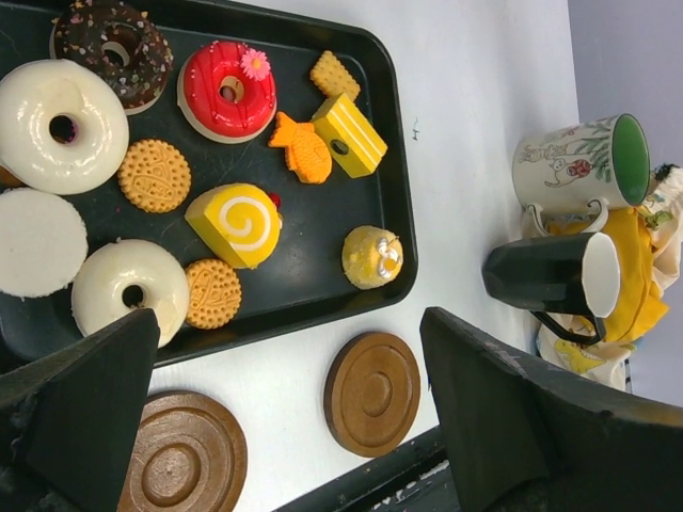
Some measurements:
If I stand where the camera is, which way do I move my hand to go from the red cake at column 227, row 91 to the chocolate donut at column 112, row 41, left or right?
left
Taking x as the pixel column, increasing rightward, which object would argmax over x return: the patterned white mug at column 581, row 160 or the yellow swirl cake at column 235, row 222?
the patterned white mug
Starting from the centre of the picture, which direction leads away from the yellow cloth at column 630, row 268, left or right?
left
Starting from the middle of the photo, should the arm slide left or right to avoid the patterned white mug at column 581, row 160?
left
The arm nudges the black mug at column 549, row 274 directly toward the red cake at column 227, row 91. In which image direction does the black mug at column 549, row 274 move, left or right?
left
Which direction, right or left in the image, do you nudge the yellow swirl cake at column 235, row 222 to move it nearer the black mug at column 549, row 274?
right
